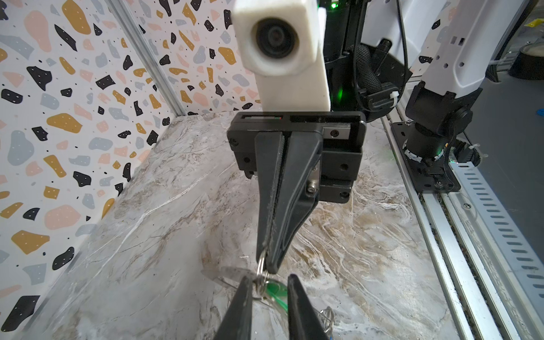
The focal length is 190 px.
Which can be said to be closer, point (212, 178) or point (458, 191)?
point (458, 191)

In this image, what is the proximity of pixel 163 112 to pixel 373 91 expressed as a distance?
0.762m

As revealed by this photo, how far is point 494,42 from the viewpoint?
245mm

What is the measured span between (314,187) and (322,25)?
0.092 m

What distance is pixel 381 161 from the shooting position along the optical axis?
16.93 inches

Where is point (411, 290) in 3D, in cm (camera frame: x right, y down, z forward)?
(21.1, 15.3, 28.0)

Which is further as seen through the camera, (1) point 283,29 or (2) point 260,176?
(2) point 260,176

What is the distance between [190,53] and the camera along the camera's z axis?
25.25 inches

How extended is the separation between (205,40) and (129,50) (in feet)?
0.812

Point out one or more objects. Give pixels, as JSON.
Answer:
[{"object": "green key", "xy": [276, 291]}]

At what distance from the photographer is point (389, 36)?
0.603ft

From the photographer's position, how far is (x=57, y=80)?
1.439 feet

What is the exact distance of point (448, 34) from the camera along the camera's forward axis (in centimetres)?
26.3

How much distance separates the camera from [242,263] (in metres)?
0.353

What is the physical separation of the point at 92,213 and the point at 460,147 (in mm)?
884

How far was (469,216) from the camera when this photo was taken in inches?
12.74

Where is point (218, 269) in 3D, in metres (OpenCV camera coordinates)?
(-0.091, 0.157, 0.354)
